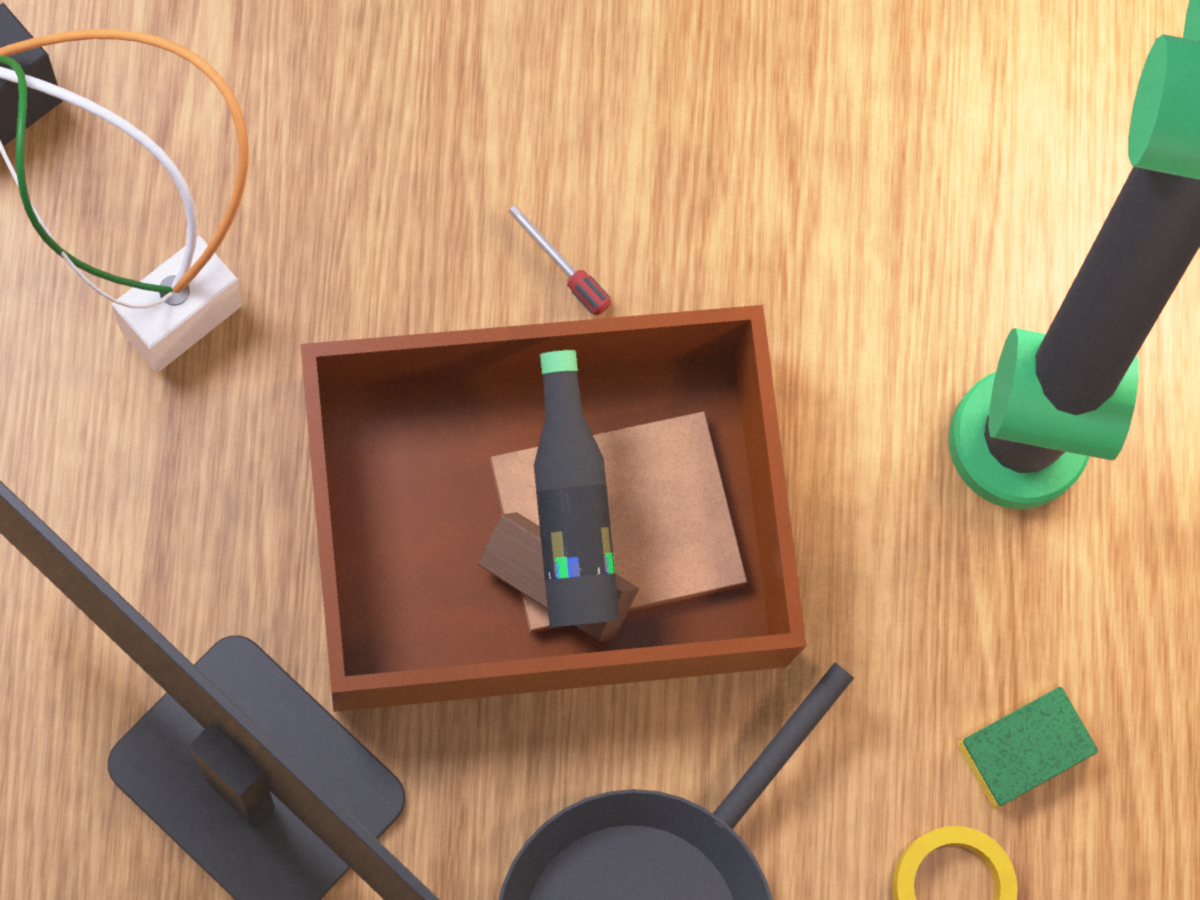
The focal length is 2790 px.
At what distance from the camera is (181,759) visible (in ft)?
7.88

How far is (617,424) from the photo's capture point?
2.50 meters

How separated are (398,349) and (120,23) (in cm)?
44.0

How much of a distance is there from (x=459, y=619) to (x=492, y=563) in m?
0.06

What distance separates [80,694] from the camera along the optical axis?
241.7 cm

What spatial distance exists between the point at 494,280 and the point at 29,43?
46.1cm

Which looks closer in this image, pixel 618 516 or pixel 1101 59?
pixel 618 516

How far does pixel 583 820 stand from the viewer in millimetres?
2402

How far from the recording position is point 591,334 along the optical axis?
240.6 cm

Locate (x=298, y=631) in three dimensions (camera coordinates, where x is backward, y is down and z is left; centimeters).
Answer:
(-244.4, 15.9, 26.4)

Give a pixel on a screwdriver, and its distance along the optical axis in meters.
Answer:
[576, 279], 2.514 meters

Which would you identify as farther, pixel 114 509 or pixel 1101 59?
pixel 1101 59

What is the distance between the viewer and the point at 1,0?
255.3 cm

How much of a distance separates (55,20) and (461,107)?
1.242 feet

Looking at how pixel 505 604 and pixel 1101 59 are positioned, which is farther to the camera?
pixel 1101 59

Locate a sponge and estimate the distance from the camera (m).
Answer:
[1027, 747], 2.443 m

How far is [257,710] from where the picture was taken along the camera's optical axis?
7.925ft

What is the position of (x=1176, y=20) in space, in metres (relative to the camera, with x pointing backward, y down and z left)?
(-2.640, -0.406, -0.544)

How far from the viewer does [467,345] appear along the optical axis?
239.6 centimetres
